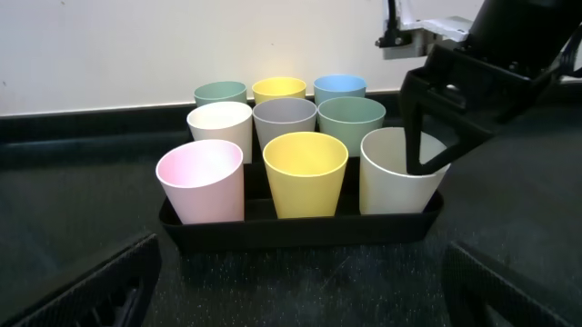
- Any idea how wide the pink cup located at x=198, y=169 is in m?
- 0.067 m
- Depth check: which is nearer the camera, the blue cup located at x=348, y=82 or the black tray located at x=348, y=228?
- The black tray
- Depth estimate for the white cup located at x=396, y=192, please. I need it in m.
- 0.246 m
